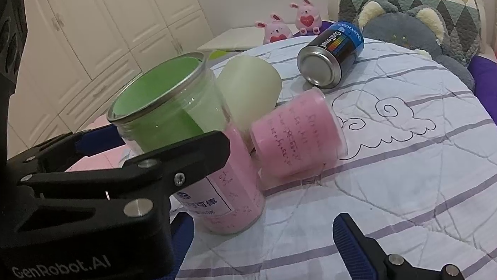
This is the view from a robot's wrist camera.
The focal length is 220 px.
Need depth of the white wardrobe near x=112, y=6 from the camera.
Answer:
Looks like 45.3 inches.
Width of the pink cup near x=298, y=137 please.
Answer:
Something like 2.8 inches.
whats closer to the camera the pink cup near x=298, y=137 or the grey plush near x=398, y=28
Answer:
The pink cup, by the look of it.
How much distance lies between the grey plush near x=398, y=28 and the pink cup near x=298, y=137, point to point?
Answer:
31.1 inches or so.
